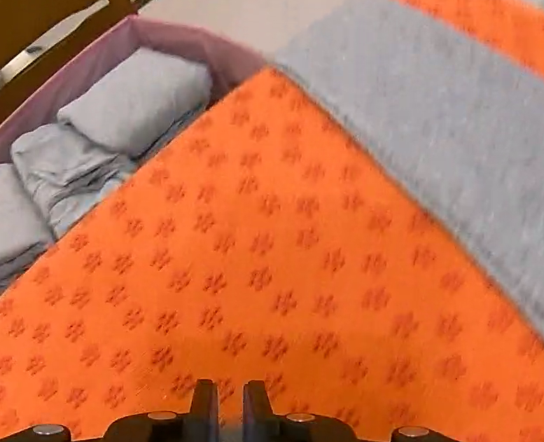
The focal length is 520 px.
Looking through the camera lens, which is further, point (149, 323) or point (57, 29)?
point (57, 29)

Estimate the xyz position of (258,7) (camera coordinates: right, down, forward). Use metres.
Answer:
(-0.036, -0.753, 1.732)

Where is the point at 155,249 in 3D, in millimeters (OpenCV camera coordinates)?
(-61, 15, 269)

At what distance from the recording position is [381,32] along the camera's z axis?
31.3cm

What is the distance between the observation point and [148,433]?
0.085 m

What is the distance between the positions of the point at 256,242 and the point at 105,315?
8.6cm

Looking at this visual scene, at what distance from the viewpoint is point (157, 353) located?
23.7cm

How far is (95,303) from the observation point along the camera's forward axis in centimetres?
26.1

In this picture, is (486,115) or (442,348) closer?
(442,348)

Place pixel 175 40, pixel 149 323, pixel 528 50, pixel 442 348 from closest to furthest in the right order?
1. pixel 442 348
2. pixel 149 323
3. pixel 528 50
4. pixel 175 40

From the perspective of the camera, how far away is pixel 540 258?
0.209m

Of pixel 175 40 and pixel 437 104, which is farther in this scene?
pixel 175 40

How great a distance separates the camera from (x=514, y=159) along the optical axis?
0.240m

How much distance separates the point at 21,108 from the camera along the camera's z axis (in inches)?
23.21

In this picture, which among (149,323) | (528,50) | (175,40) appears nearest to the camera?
(149,323)

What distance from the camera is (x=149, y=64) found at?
1.996 ft

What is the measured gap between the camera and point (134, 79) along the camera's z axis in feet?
1.959

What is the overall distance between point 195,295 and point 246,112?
0.393 feet

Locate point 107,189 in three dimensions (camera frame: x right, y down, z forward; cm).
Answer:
(-16.6, -3.4, 51.0)

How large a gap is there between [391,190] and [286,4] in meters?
1.621

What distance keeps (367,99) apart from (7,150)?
487 millimetres

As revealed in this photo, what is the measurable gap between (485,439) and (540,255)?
0.083m
